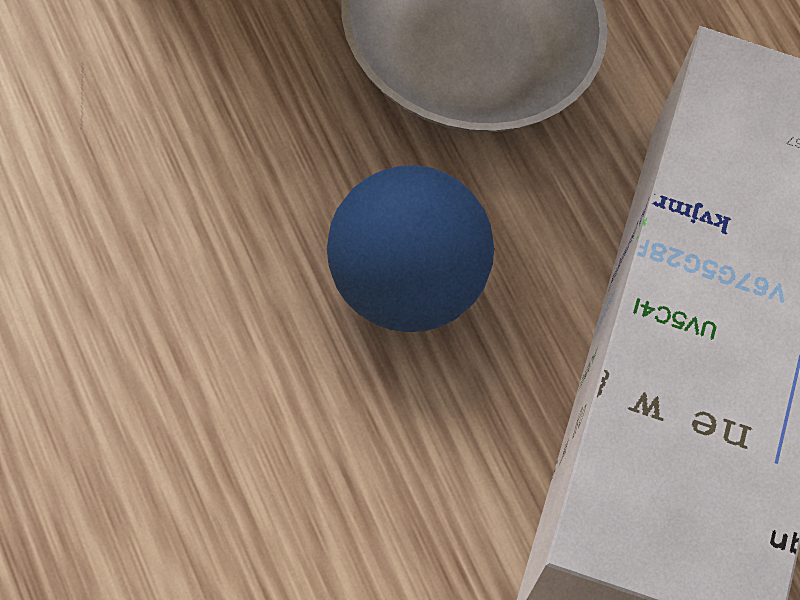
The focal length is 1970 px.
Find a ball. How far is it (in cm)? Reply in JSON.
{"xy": [410, 248], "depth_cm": 64.0}
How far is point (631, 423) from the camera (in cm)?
60.4
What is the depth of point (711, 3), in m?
0.770
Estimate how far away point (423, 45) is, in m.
0.738
